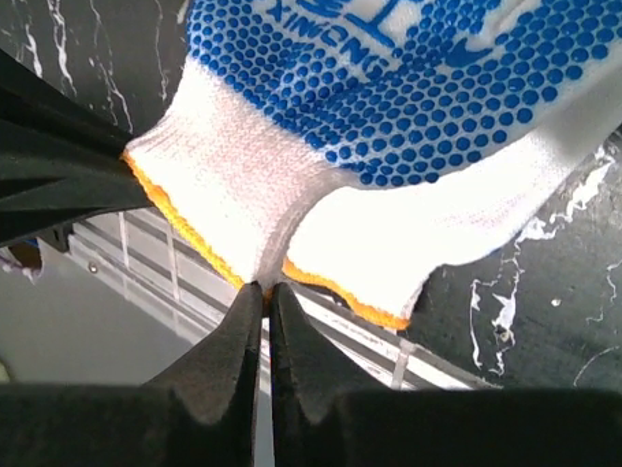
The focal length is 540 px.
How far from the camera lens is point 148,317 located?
395mm

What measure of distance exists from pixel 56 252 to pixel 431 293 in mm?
340

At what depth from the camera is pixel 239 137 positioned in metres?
0.15

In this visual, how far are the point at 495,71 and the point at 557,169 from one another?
0.05 metres

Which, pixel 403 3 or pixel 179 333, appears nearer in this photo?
pixel 403 3

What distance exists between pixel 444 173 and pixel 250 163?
53 mm

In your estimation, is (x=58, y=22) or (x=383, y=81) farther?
(x=58, y=22)

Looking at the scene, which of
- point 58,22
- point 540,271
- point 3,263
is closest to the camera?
point 540,271

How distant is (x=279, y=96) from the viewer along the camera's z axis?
15.3 centimetres

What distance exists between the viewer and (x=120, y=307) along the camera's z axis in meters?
0.41

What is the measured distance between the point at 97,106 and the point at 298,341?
277 millimetres

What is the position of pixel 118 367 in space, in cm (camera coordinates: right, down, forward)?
(-17.2, 11.9, 46.9)

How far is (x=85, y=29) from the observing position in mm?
297

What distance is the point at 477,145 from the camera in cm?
12.9

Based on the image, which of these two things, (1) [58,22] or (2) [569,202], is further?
(1) [58,22]

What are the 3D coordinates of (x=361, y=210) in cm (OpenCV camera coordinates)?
(2.1, -1.0, 22.5)

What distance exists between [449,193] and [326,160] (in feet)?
0.25

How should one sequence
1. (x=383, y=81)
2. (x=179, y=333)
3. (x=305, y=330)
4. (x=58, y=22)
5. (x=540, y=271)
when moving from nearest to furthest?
(x=305, y=330)
(x=383, y=81)
(x=540, y=271)
(x=58, y=22)
(x=179, y=333)

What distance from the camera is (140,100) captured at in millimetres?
295

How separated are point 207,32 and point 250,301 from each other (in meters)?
0.09

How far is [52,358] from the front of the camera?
567mm

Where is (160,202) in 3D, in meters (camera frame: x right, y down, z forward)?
(-0.048, -0.010, 0.169)

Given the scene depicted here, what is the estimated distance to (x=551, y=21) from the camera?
5.07 inches
